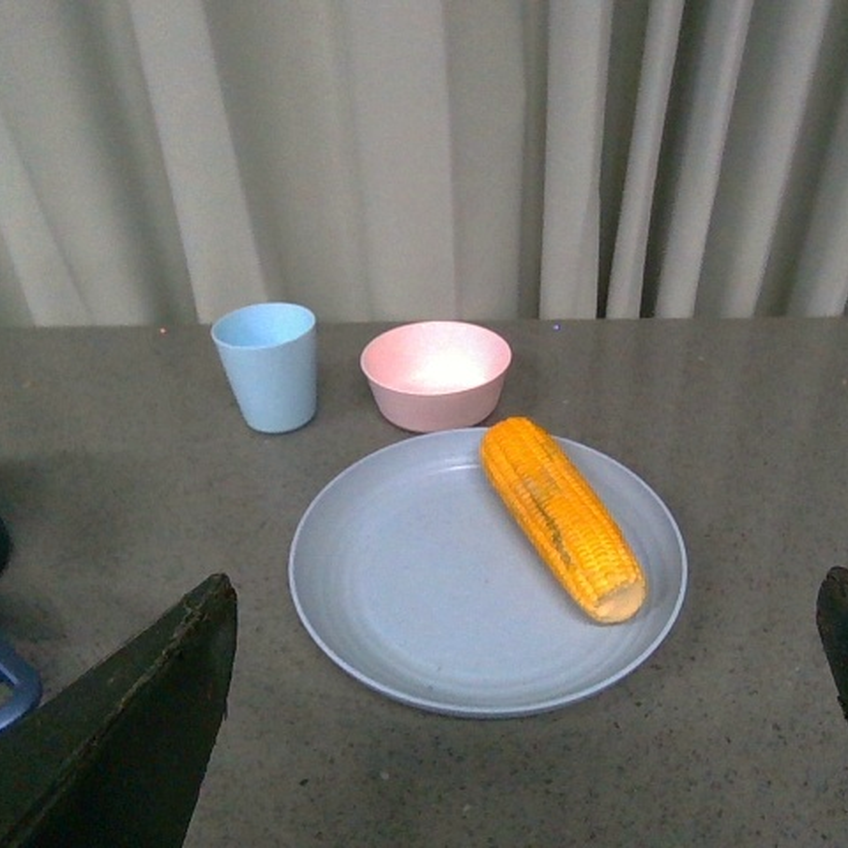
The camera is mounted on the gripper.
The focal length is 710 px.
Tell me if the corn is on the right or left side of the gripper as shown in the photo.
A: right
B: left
A
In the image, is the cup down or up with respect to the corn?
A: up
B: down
A
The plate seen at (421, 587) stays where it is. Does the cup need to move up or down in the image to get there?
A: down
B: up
A
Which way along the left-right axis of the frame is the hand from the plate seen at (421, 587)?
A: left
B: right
B
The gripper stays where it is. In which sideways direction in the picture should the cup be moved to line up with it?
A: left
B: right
B
